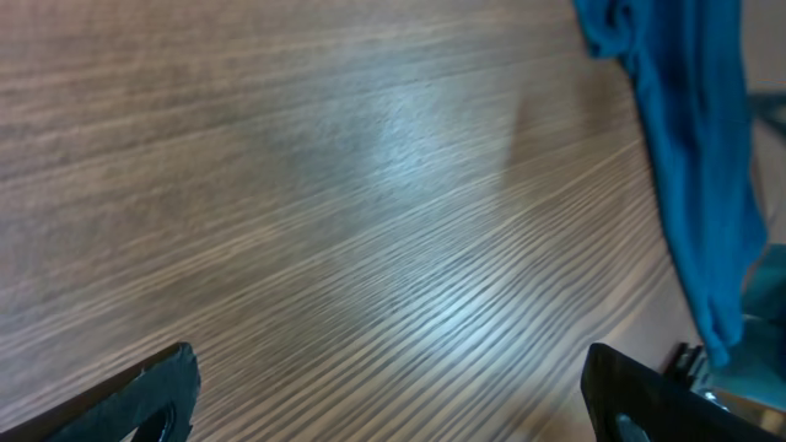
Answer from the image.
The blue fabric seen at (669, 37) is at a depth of 35.7 centimeters.
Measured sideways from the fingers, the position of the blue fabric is 25.0 centimeters to the right.
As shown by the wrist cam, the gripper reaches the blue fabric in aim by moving up.
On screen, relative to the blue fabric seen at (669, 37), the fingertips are lower.
